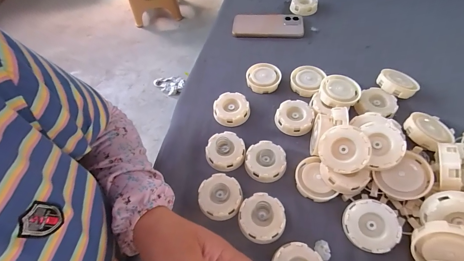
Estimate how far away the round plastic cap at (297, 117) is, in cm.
43.7
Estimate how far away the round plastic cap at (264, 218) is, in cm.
35.3
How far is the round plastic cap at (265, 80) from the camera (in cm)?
49.4
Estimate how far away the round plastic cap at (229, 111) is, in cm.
45.5
